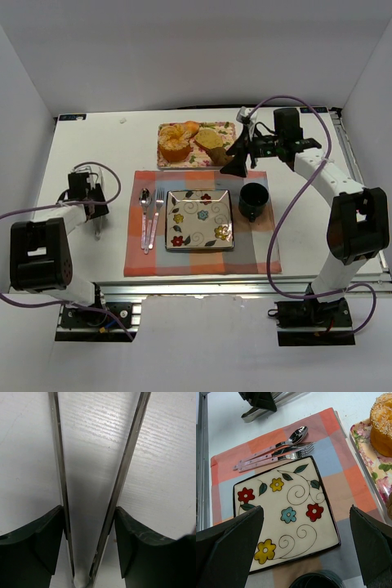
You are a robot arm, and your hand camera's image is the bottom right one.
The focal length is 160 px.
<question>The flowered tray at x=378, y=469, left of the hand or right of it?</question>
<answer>Right.</answer>
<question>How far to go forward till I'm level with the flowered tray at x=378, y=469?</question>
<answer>Around 6.7 inches.</answer>
